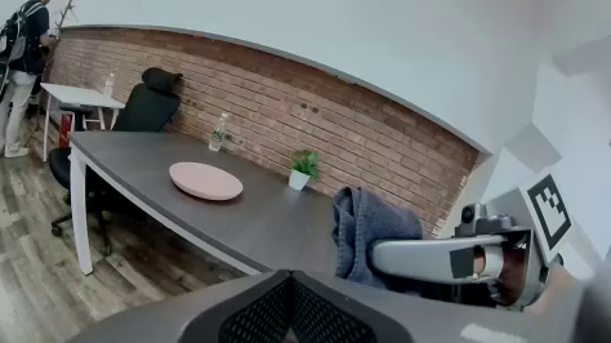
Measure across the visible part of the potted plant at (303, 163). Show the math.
Actual size ≈ 19.6 cm
Endpoints: (303, 150), (303, 186)
Apparent size = 186 - 150 = 36 px
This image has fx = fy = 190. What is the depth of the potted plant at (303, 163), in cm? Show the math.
Depth = focal length * actual size / apparent size = 190 * 19.6 / 36 = 103.4 cm
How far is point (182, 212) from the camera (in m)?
0.45
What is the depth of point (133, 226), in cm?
120.7
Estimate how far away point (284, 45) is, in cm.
94.9
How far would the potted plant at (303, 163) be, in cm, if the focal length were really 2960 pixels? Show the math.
Depth = focal length * actual size / apparent size = 2960 * 19.6 / 36 = 1611.6 cm
